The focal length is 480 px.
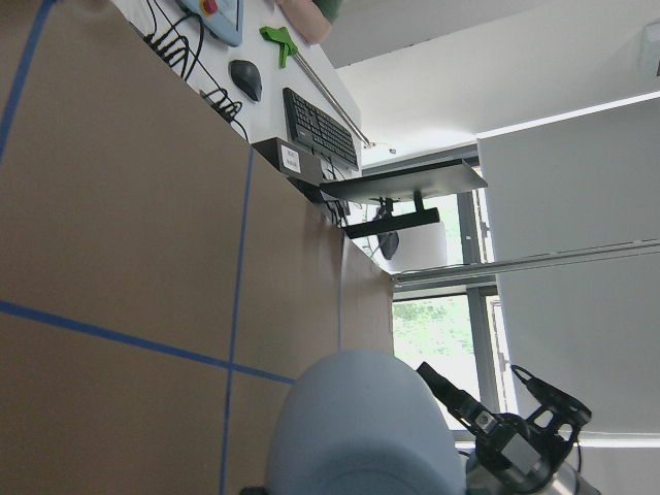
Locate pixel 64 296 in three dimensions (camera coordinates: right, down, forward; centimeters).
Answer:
(-28.3, 5.0, 50.9)

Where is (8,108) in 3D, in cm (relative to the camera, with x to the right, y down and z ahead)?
(-32.4, -14.2, 48.0)

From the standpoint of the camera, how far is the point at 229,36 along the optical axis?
1013 mm

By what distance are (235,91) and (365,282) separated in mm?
607

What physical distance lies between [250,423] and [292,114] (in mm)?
825

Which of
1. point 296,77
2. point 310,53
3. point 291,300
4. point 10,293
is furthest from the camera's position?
point 310,53

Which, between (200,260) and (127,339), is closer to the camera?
(127,339)

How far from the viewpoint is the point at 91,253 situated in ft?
1.792

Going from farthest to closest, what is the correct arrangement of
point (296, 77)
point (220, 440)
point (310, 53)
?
point (310, 53) → point (296, 77) → point (220, 440)

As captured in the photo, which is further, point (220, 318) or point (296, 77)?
point (296, 77)

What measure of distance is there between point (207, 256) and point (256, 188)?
20.4 cm

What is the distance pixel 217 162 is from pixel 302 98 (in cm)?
62.9

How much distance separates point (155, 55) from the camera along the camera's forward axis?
689 mm

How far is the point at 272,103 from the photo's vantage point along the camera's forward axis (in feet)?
3.982

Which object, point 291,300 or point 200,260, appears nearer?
point 200,260

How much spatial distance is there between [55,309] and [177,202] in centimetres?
24.4

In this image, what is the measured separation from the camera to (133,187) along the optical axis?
24.35 inches

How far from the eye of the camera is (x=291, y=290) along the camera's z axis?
3.137ft

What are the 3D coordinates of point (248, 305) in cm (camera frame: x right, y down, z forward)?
(-13.9, 9.6, 81.3)

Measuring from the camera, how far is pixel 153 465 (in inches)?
23.01

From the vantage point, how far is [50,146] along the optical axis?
1.697 feet

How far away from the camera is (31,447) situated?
17.92 inches

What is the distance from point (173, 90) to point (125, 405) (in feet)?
1.471
